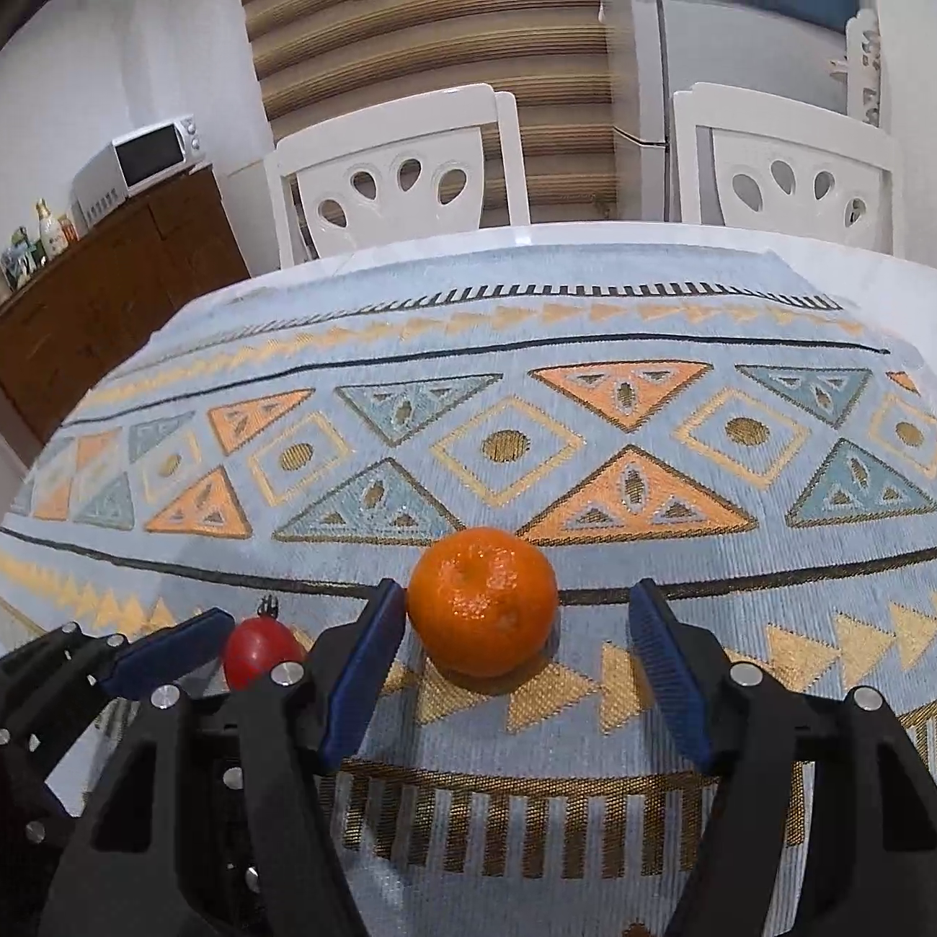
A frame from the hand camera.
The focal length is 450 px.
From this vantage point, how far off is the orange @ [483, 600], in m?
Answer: 0.107
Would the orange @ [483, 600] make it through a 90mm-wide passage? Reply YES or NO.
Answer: YES
